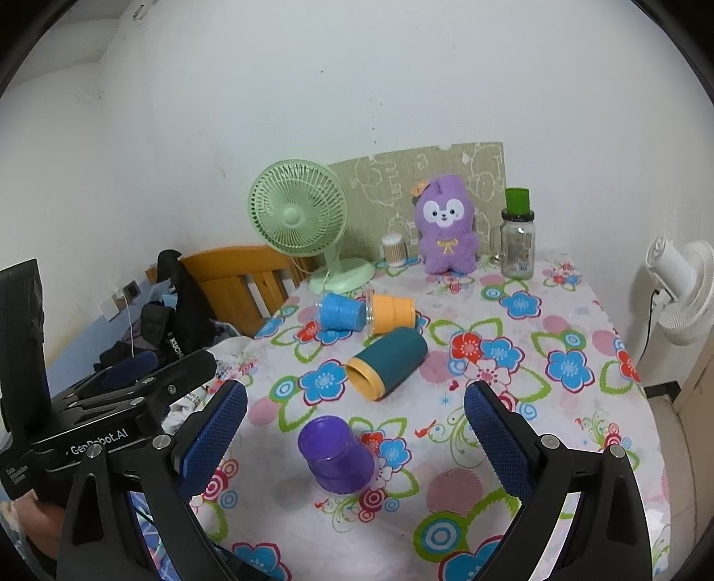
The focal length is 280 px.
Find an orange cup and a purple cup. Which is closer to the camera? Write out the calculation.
Orange cup: pixel (388, 313), depth ≈ 43.9 cm
Purple cup: pixel (340, 462), depth ≈ 22.2 cm
Compare the depths: 22.2 < 43.9
Closer: purple cup
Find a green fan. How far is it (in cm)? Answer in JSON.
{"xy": [296, 200], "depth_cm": 50.0}
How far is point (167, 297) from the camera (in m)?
0.92
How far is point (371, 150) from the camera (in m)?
0.59
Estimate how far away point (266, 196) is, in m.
0.51
